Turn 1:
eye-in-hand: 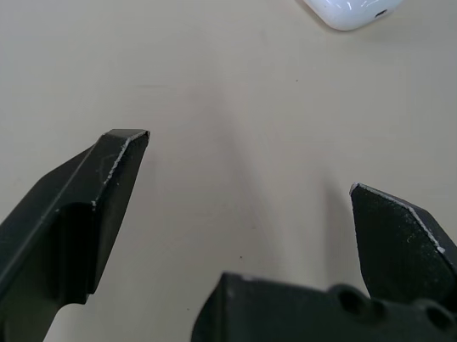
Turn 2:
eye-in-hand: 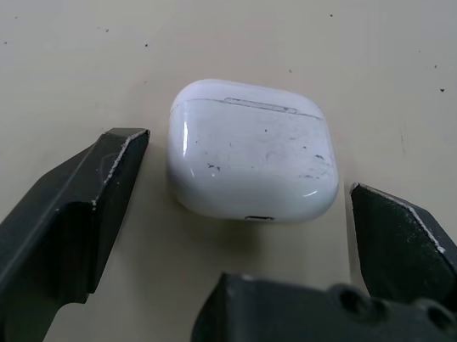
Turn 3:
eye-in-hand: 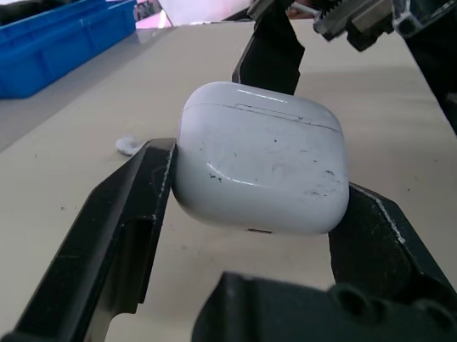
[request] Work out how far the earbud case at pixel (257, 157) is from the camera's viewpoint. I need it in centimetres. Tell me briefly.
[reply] Close to 8.6 centimetres.
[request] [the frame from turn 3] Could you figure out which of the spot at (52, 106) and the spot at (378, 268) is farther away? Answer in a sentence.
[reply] The spot at (52, 106) is deeper.
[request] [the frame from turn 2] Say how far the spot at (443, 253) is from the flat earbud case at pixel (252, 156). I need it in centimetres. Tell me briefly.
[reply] Straight line: 4.8 centimetres.
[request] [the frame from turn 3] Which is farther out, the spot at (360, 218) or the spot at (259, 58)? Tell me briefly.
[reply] Farther: the spot at (259, 58)
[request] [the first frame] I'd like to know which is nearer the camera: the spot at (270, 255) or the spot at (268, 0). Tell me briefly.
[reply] The spot at (270, 255), I think.
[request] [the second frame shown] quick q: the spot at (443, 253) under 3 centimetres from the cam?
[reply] No
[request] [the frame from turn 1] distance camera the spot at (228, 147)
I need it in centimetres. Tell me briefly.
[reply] Close to 12.4 centimetres.
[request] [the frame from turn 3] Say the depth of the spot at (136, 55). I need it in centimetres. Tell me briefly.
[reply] Looks like 56.8 centimetres.
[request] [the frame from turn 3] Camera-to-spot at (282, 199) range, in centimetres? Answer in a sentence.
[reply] It's 8.2 centimetres away.
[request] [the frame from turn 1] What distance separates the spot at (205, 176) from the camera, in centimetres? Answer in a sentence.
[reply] I'd say 11.9 centimetres.
